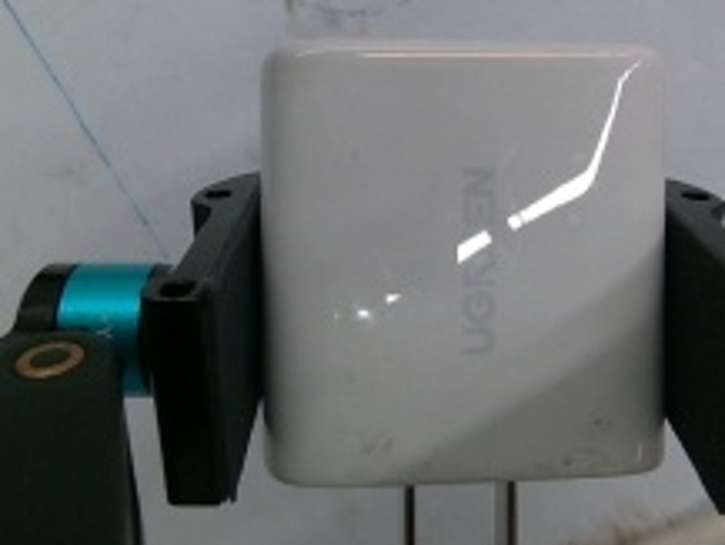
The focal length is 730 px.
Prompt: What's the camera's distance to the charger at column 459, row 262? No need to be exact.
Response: approx. 9cm

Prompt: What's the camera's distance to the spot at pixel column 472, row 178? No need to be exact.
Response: approx. 9cm

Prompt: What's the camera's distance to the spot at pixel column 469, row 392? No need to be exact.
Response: approx. 9cm

